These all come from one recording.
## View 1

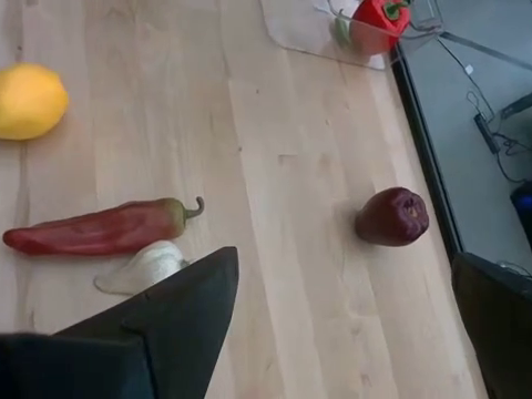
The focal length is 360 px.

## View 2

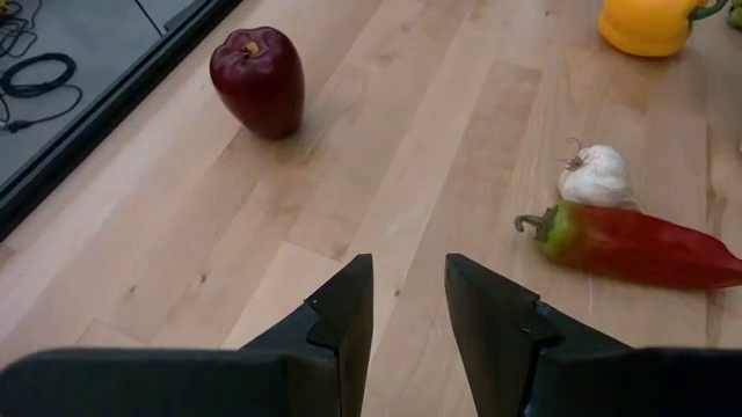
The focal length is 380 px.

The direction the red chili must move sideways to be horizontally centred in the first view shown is right.
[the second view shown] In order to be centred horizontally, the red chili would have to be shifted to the left.
